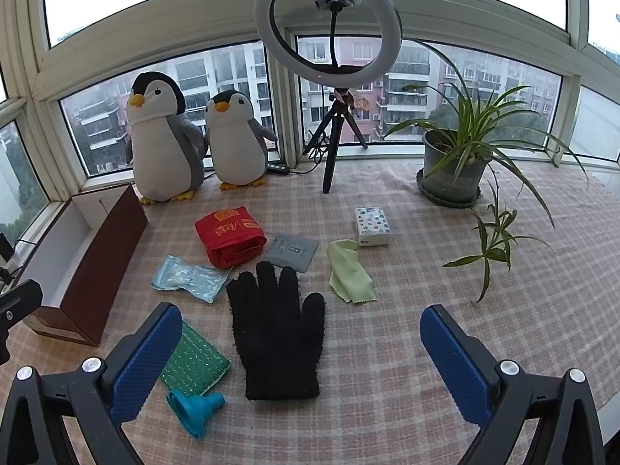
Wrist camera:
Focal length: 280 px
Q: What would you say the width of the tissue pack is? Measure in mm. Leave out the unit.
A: 55
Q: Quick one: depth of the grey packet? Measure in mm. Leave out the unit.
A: 461
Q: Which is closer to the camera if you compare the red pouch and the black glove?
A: black glove
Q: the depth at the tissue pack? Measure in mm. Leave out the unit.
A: 459
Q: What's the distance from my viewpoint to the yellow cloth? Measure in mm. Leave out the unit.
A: 407
